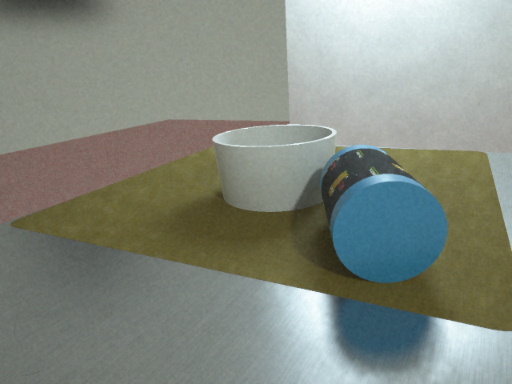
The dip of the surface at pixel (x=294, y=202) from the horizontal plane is 84°.
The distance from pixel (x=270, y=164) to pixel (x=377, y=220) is 14 cm.
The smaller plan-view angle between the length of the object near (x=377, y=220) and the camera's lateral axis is 85°.
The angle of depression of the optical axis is 18°.
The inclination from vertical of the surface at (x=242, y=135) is 4°.
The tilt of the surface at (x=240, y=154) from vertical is 4°.
